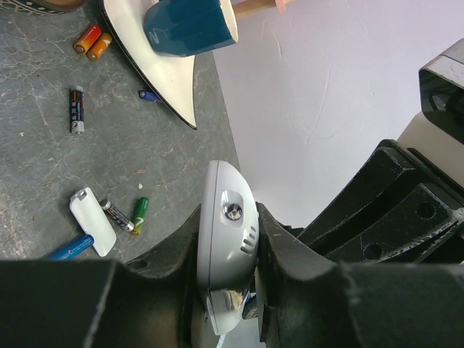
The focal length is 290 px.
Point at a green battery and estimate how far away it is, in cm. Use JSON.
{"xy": [142, 206], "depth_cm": 30.1}
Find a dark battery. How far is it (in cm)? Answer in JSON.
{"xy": [76, 93], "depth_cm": 24.1}
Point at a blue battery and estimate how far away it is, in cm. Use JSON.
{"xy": [147, 96], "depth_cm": 35.5}
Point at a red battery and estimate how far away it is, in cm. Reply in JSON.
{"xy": [90, 35], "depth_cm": 27.2}
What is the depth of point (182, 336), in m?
0.073
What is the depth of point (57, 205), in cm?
21.3
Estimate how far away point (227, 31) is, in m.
0.356
